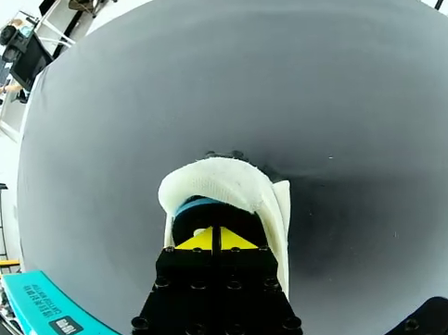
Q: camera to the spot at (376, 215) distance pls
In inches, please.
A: From the lens, the spot at (376, 215) is about 6.0 in away.
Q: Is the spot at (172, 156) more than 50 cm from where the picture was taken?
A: No.
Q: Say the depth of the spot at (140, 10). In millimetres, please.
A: The spot at (140, 10) appears at a camera distance of 288 mm.
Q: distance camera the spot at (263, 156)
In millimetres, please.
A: Looking through the camera, the spot at (263, 156) is about 193 mm away.
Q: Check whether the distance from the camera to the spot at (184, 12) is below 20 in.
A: Yes.
